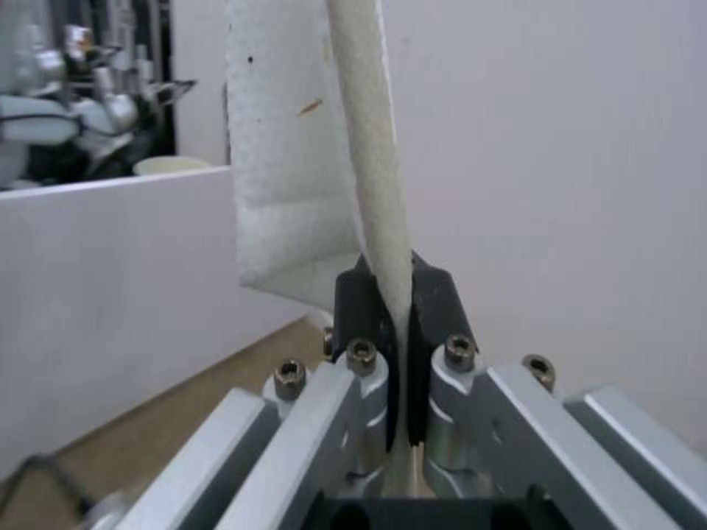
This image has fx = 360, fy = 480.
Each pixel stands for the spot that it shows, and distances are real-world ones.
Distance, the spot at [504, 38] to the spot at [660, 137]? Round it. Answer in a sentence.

The 3D distance between the spot at [504, 38] and the spot at [660, 137] comes to 31 cm.

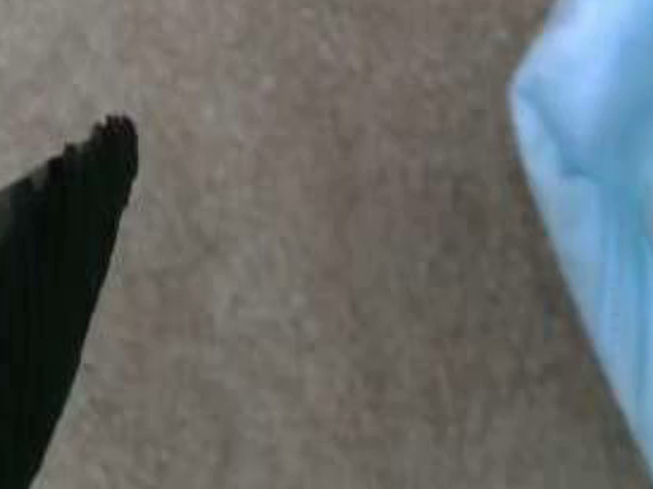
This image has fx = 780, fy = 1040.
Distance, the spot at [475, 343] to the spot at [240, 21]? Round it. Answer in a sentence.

The 3D distance between the spot at [475, 343] and the spot at [240, 21] comes to 7 cm.

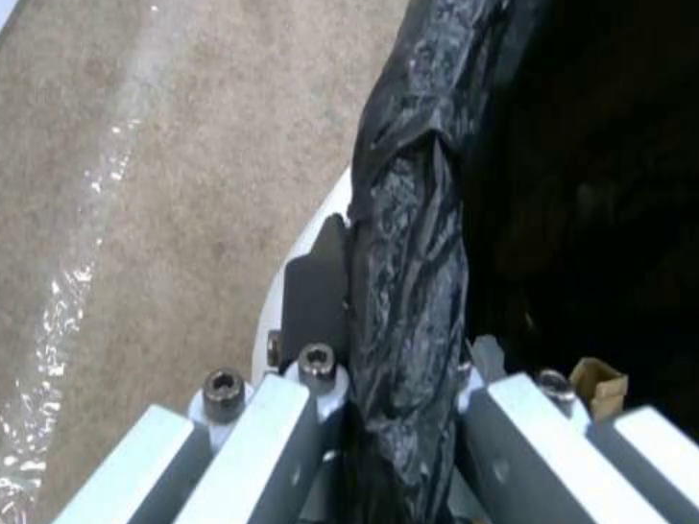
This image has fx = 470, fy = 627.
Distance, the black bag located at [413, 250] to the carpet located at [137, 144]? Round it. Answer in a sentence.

The 3D distance between the black bag located at [413, 250] and the carpet located at [137, 144] comes to 51 cm.

